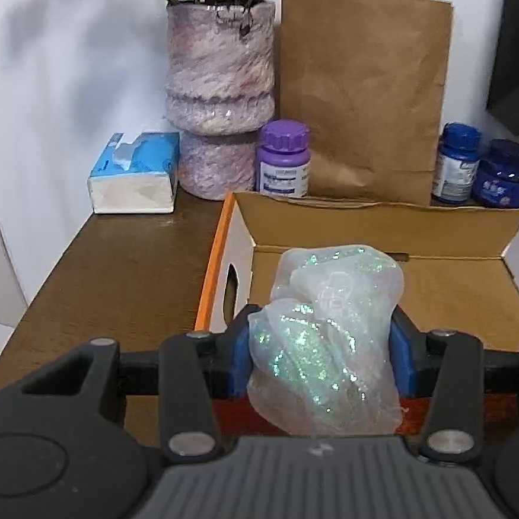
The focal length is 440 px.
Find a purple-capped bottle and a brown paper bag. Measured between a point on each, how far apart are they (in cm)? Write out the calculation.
Purple-capped bottle: pixel (284, 140), depth: about 48.6 cm
Brown paper bag: pixel (363, 60), depth: about 48.9 cm
Difference in the image plane: about 13.0 cm
Depth difference = 48.9 - 48.6 = 0.3 cm
Straight-line distance = sqrt(difference in the image plane^2 + depth difference^2) = sqrt(13.0^2 + 0.3^2) = 13.0 cm
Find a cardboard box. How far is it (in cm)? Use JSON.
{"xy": [475, 268], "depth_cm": 46.4}
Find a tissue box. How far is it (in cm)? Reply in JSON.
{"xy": [133, 177], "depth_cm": 47.1}
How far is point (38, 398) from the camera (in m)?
0.06
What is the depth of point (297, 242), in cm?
45.7
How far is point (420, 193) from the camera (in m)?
0.57
